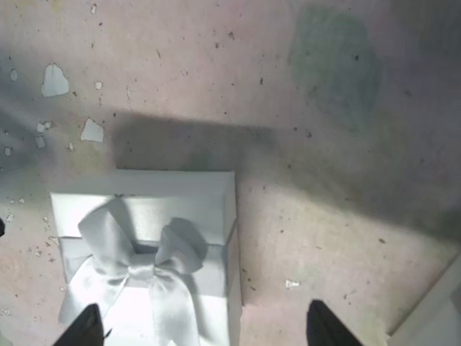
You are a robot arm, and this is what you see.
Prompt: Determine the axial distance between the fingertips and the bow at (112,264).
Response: 29 millimetres

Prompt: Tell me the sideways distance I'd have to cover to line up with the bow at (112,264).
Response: 37 millimetres to the left

